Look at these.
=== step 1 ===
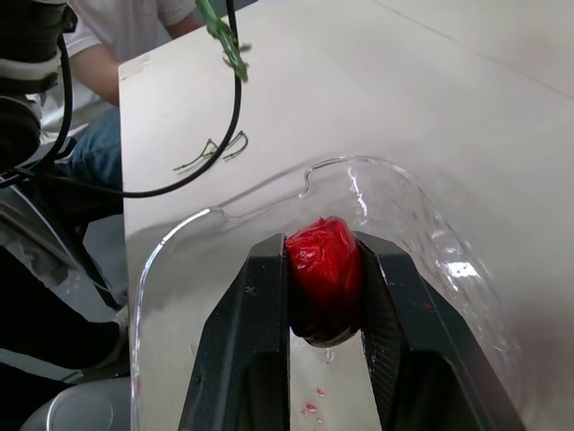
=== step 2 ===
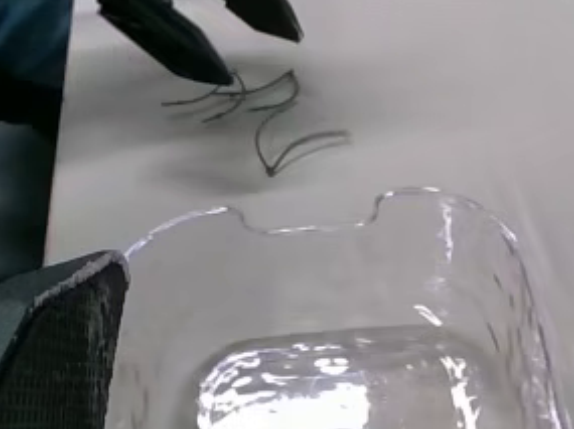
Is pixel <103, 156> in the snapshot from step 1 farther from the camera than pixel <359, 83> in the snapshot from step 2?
Yes
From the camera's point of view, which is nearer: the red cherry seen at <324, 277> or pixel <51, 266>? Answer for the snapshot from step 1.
The red cherry seen at <324, 277>
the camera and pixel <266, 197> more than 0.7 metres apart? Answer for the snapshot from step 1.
No
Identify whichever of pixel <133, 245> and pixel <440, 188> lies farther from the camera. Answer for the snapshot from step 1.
Pixel <133, 245>
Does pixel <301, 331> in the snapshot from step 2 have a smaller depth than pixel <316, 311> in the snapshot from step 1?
No
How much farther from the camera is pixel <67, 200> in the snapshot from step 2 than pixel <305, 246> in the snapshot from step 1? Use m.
0.34 metres
